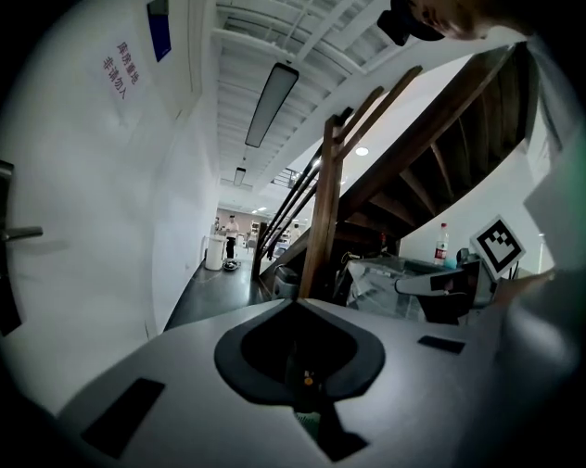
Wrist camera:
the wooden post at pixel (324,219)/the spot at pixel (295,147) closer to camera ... the wooden post at pixel (324,219)
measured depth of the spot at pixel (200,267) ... 2.88 metres
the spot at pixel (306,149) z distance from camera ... 1.78 metres
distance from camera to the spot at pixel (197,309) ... 1.43 metres
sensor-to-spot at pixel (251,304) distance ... 1.90 metres
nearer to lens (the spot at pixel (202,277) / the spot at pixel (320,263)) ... the spot at pixel (320,263)
